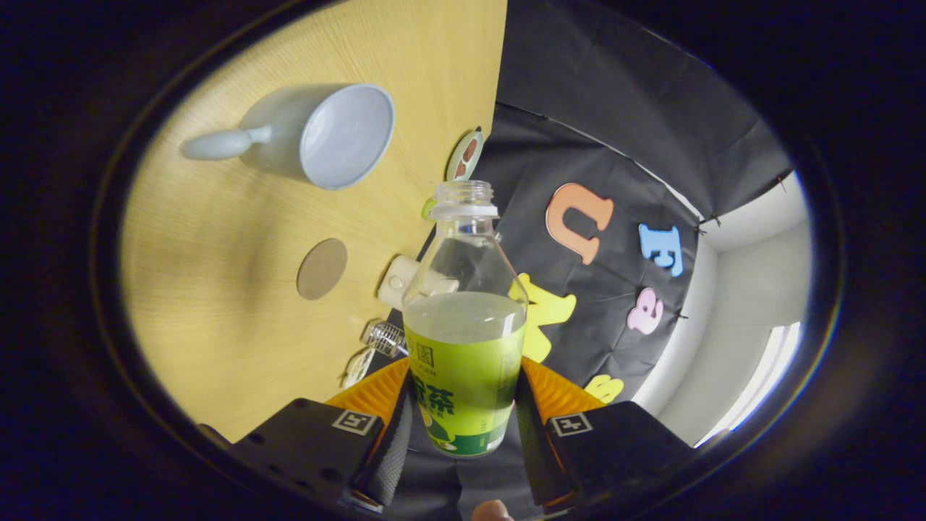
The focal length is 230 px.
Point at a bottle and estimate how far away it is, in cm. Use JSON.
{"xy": [464, 317], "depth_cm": 9.7}
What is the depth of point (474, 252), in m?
0.11
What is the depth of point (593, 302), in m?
0.87
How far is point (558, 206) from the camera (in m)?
0.83
